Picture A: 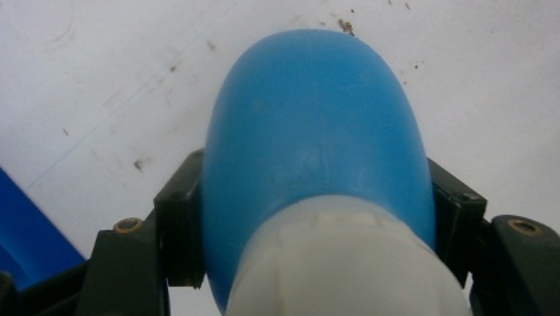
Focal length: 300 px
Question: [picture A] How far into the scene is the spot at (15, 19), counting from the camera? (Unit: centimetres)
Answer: 21

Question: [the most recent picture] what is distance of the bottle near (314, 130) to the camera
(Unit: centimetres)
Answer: 8

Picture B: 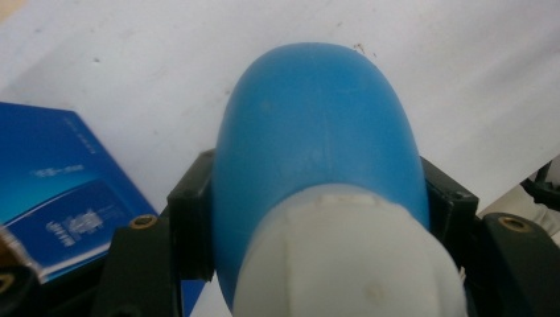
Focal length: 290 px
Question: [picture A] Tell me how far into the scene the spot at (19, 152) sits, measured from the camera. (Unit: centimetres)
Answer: 22

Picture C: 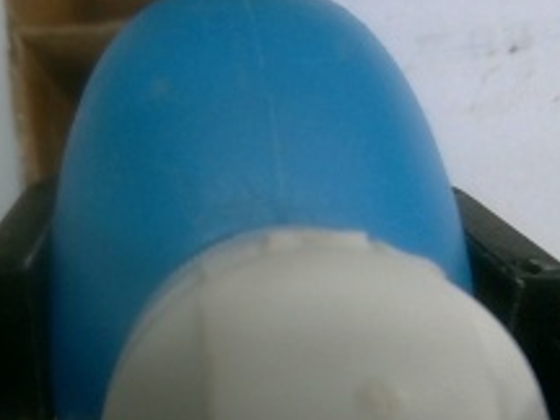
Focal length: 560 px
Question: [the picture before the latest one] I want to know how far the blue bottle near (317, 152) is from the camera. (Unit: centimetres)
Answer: 7

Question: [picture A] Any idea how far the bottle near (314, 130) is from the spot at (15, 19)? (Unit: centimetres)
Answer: 25

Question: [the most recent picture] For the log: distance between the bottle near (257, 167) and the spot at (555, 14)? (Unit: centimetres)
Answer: 34

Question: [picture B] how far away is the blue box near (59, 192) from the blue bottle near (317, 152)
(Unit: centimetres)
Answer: 24

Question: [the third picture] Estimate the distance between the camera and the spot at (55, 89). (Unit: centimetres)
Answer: 20

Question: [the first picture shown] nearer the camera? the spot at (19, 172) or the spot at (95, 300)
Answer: spot at (95, 300)

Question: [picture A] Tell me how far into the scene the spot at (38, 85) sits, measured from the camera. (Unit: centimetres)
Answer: 21

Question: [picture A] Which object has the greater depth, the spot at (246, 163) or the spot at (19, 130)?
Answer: spot at (19, 130)

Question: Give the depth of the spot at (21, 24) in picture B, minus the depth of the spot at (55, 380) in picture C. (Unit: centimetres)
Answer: 23

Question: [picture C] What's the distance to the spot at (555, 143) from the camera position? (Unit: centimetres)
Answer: 37

